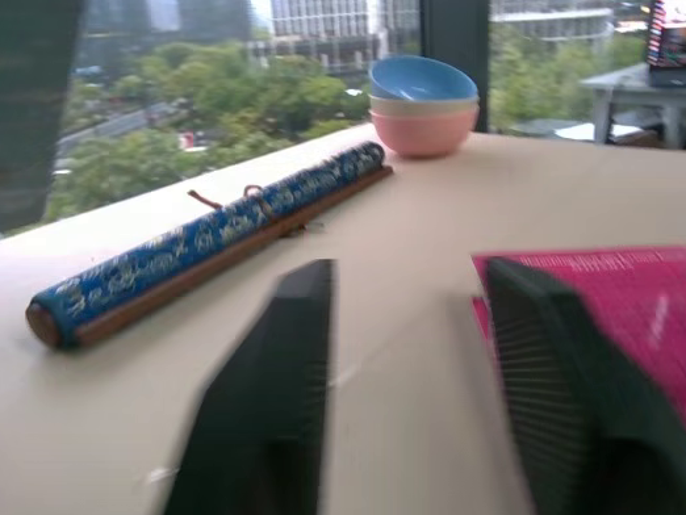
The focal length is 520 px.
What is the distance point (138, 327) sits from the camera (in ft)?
1.069

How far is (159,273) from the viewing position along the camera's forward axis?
1.119ft

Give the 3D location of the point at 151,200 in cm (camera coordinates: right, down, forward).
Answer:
(-21.1, -6.3, 57.9)

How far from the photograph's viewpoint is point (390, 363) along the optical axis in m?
0.264

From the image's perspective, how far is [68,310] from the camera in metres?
0.301

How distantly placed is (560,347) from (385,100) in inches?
22.41

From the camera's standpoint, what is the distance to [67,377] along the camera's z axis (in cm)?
28.8

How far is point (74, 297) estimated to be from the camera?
0.304 meters

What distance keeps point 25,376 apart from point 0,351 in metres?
0.043

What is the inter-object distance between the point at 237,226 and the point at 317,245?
65 mm

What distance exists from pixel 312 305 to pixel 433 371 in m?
0.185

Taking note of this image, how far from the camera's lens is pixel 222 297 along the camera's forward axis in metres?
0.351

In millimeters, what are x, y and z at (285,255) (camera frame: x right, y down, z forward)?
(-43, -1, 401)

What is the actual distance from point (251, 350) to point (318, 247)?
1.111 feet

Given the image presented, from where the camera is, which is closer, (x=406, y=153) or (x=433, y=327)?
(x=433, y=327)

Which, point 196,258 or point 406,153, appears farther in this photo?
point 406,153

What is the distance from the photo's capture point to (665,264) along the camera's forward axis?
0.310 meters

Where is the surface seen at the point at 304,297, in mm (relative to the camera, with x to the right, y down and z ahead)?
(-6, 6, 84)

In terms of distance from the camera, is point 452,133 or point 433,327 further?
point 452,133

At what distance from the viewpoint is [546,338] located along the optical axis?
0.072 meters
